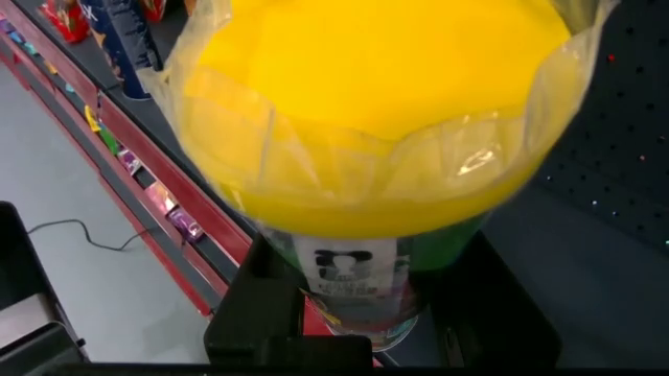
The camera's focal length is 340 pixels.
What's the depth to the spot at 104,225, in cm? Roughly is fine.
Approximately 141 centimeters
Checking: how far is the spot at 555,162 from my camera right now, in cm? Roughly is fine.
Approximately 39 centimeters
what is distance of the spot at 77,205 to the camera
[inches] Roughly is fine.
Approximately 57 inches
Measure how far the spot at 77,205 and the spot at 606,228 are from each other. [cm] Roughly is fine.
Approximately 176 centimeters
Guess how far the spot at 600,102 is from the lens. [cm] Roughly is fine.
Approximately 34 centimeters
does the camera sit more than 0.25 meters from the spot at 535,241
Yes
